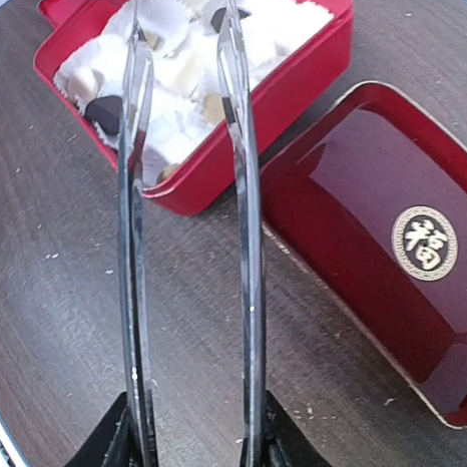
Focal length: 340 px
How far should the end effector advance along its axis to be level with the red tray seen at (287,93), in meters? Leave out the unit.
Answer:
0.140
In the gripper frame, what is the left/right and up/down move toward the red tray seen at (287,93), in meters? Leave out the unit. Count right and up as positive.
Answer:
[0.056, 0.083]
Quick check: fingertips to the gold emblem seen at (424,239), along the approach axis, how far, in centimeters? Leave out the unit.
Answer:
12.3
